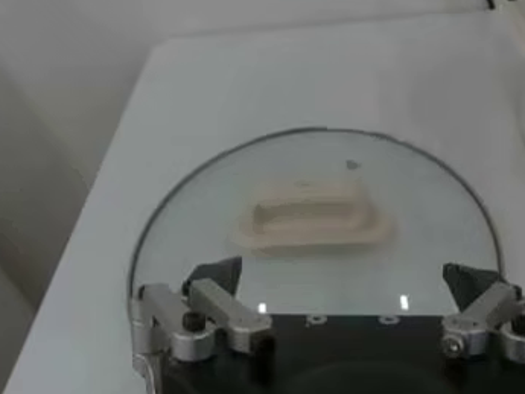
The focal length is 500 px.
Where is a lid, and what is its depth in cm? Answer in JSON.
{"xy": [343, 212], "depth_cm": 36.5}
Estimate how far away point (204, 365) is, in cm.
14.1
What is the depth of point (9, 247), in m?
0.884
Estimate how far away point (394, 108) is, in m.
0.517
